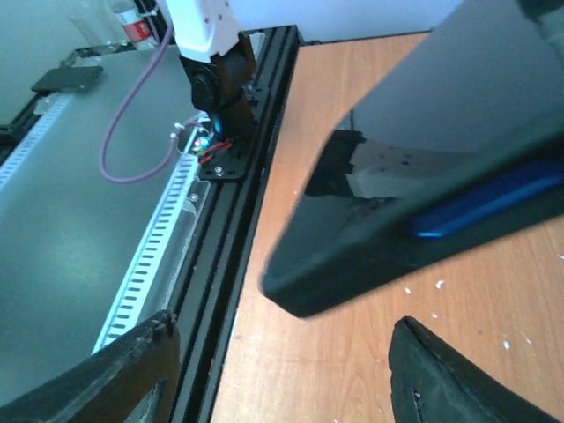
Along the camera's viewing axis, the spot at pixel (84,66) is 0.795 metres out.
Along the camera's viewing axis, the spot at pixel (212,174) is 0.485 metres out.
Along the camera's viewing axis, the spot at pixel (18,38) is 0.877 metres out.
